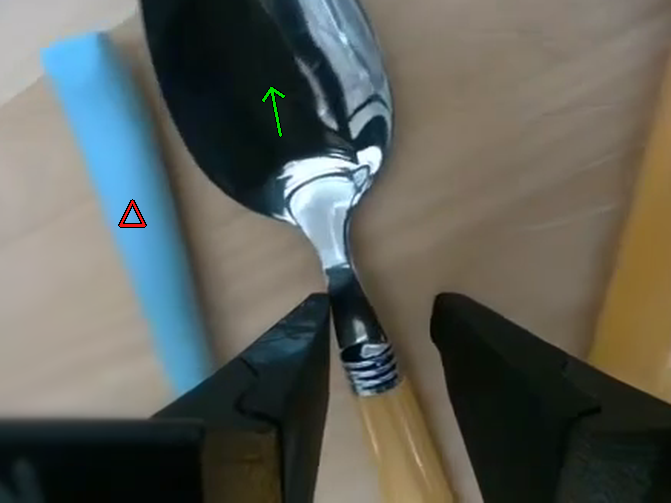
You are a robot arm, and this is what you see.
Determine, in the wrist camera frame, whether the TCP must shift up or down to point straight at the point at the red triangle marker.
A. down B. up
B
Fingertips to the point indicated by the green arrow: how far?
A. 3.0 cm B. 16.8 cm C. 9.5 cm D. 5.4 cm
D
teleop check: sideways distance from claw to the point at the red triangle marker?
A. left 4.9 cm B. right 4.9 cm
A
